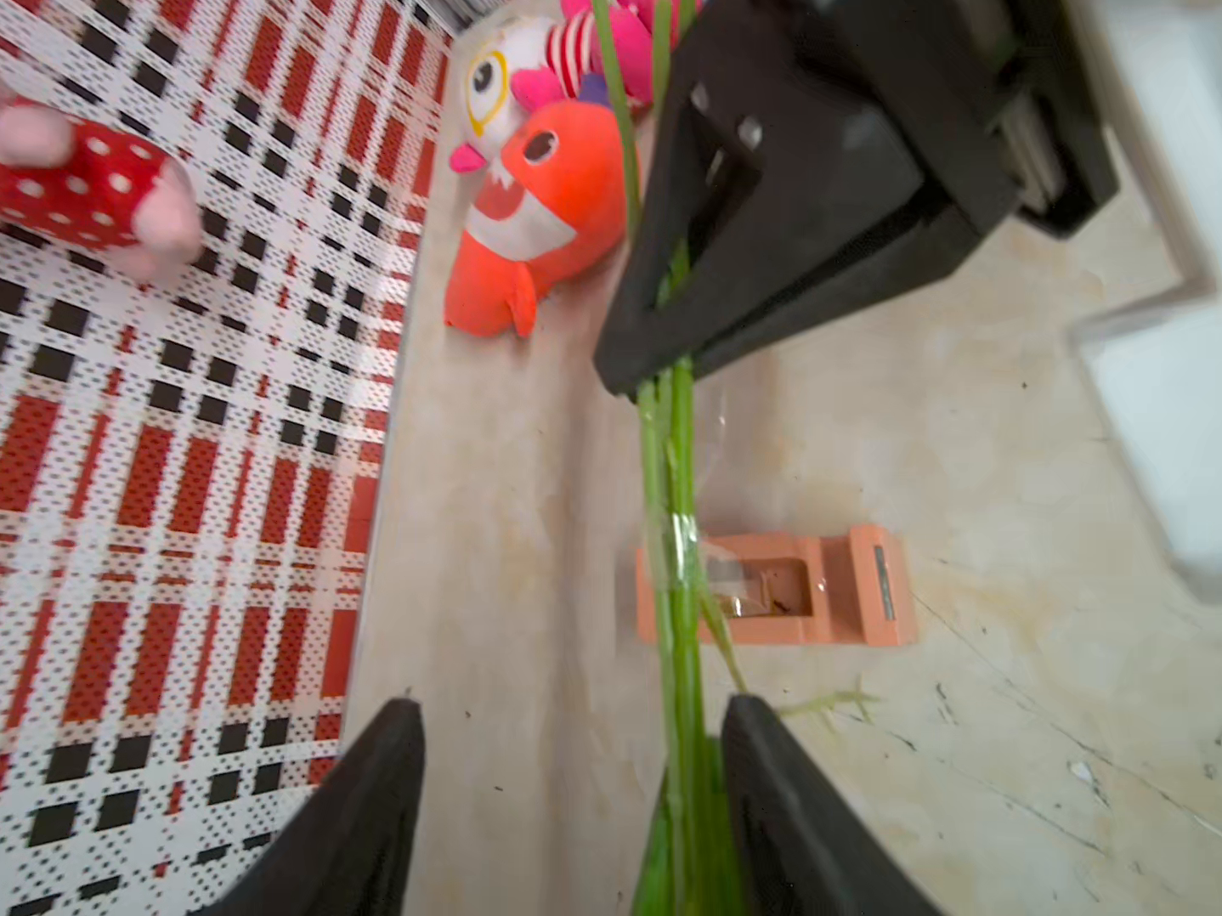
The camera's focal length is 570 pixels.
the orange fish distance to camera:
35 centimetres
the orange fish major axis length:
17 centimetres
true width of the orange fish:
9 centimetres
